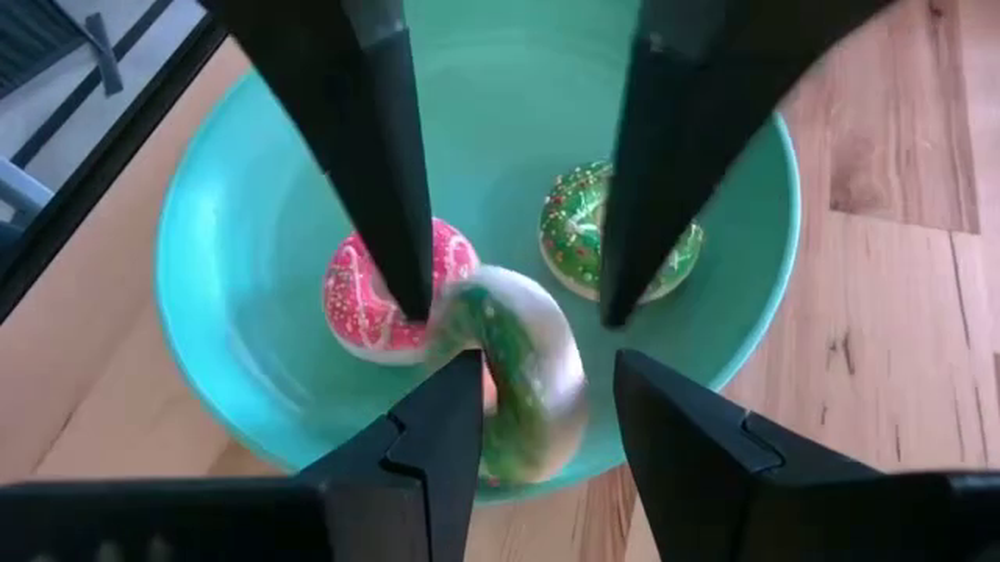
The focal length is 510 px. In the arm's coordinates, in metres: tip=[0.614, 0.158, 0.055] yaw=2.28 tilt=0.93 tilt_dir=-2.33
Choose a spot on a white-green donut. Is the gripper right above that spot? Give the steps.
White-green donut: at (508, 372)
Spot straight below the gripper: (557, 370)
Offset right in the image ~ -0.010 m
Offset up in the image ~ -0.002 m
Image right, in the arm's axes = (cos(yaw), sin(yaw)) = (cos(2.28), sin(2.28)) = (-0.651, 0.759)
Image up, in the arm's axes = (-sin(yaw), cos(yaw)) = (-0.759, -0.651)
Move = offset right * image right + offset up * image up = -0.010 * (-0.651, 0.759) + (-0.002) * (-0.759, -0.651) = (0.008, -0.006) m
Target = tip + move = (0.614, 0.158) + (0.008, -0.006) = (0.622, 0.152) m
Length of the move = sqrt(0.008**2 + (-0.006)**2) = 0.010 m
Lined up (within 0.02 m)? 0.010 < 0.02, so yes
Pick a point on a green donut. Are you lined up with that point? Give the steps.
Green donut: at (580, 224)
Spot straight below the gripper: (557, 370)
Offset right in the image ~ 0.009 m
Offset up in the image ~ 0.052 m
Image right, in the arm's axes = (cos(yaw), sin(yaw)) = (cos(2.28), sin(2.28)) = (-0.651, 0.759)
Image up, in the arm's axes = (-sin(yaw), cos(yaw)) = (-0.759, -0.651)
Move = offset right * image right + offset up * image up = 0.009 * (-0.651, 0.759) + 0.052 * (-0.759, -0.651) = (-0.045, -0.027) m
Target = tip + move = (0.614, 0.158) + (-0.045, -0.027) = (0.569, 0.131) m
Length of the move = sqrt((-0.045)**2 + (-0.027)**2) = 0.052 m
Lined up (within 0.02 m)? 0.052 >= 0.02, so no
